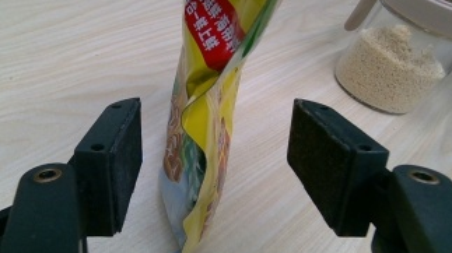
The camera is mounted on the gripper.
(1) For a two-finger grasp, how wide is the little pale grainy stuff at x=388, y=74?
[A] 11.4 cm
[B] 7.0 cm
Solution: B
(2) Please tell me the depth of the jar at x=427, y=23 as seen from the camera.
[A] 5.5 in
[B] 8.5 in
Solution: B
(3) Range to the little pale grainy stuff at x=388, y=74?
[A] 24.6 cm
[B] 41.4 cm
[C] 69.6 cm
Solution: A
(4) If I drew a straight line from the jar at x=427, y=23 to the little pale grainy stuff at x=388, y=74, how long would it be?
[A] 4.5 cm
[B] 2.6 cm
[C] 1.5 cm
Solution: A
